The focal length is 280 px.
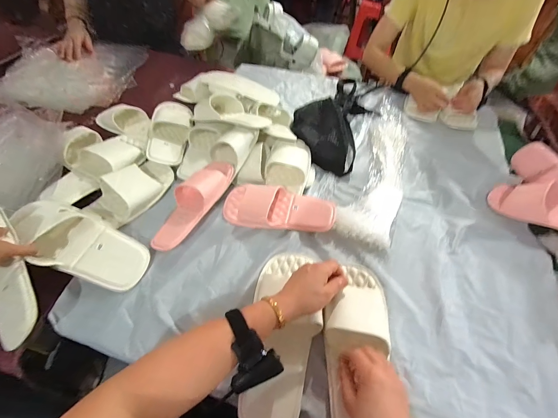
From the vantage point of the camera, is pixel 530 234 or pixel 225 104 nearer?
pixel 530 234

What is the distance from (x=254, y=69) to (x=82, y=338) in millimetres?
923

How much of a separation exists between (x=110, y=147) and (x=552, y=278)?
97.5cm

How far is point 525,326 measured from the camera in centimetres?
48.7

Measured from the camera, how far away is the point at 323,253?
0.550 m

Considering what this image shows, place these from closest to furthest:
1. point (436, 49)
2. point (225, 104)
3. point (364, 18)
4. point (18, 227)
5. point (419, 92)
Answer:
point (18, 227) < point (225, 104) < point (419, 92) < point (436, 49) < point (364, 18)

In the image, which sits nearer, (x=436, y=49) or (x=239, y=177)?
(x=239, y=177)

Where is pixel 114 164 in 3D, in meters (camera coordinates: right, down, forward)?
(-0.366, -0.099, 0.613)

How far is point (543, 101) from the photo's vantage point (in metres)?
0.806

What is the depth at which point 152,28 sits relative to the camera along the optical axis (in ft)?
3.700

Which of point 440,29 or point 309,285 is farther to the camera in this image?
point 440,29

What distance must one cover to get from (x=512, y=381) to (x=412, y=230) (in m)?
0.287

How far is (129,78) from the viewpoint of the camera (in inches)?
35.94

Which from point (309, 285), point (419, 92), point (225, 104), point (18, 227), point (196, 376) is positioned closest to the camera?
point (196, 376)

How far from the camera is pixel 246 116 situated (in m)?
0.677

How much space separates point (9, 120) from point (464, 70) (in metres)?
1.389

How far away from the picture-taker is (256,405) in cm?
39.2

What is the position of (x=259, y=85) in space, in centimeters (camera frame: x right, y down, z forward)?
(-6.0, -37.6, 84.1)

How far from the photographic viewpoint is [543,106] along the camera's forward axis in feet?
2.532

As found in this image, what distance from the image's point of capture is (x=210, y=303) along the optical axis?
48.8 centimetres

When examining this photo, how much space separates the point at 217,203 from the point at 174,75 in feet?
2.174

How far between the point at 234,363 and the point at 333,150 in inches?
20.01

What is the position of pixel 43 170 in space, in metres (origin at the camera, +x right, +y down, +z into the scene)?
(-0.525, -0.086, 0.616)
